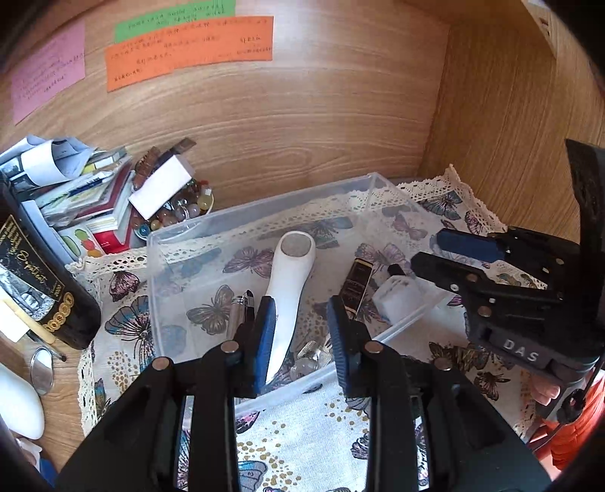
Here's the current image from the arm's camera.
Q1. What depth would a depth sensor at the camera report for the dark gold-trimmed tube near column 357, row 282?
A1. The dark gold-trimmed tube near column 357, row 282 sits about 8.8 inches away.

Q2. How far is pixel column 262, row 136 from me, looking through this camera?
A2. The camera is 11.3 inches from pixel column 262, row 136.

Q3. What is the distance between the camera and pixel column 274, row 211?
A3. Maybe 10.3 inches.

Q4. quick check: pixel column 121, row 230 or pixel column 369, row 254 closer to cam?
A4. pixel column 121, row 230

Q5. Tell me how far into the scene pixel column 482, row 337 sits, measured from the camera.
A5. The depth is 3.0 inches.

